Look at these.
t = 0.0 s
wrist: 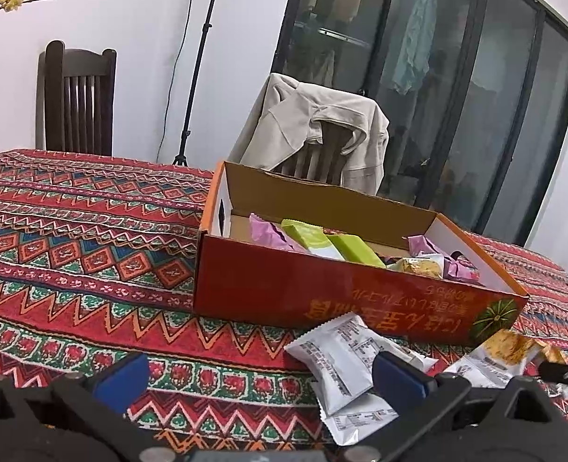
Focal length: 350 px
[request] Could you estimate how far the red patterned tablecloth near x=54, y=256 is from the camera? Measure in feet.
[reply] 1ft
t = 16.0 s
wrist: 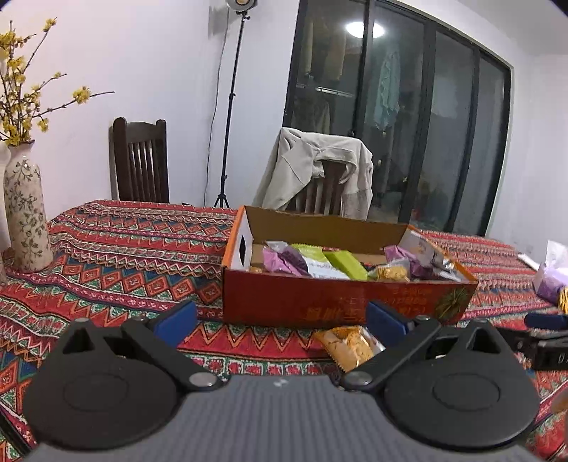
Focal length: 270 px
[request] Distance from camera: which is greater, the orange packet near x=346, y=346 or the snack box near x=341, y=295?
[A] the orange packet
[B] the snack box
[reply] [B]
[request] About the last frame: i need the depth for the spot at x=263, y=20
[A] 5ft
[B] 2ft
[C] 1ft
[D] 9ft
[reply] [A]
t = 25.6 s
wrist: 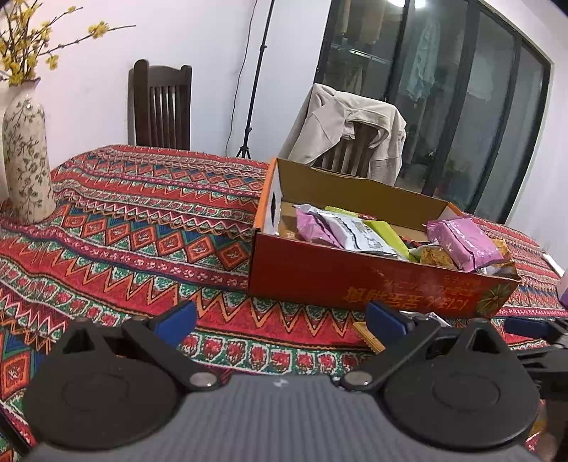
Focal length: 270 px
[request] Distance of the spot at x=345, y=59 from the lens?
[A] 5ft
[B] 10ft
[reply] [A]
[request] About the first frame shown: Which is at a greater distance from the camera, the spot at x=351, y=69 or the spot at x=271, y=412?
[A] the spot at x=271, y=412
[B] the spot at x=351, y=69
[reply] [B]
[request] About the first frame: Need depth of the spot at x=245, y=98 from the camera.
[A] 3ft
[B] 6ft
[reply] [B]
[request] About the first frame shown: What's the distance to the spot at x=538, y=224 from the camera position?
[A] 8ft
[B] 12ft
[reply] [A]
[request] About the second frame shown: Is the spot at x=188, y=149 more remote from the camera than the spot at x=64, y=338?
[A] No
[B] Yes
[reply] [B]
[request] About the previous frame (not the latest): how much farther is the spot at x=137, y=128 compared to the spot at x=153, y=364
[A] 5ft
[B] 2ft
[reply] [B]
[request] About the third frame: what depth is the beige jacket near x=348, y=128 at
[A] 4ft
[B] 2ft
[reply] [A]
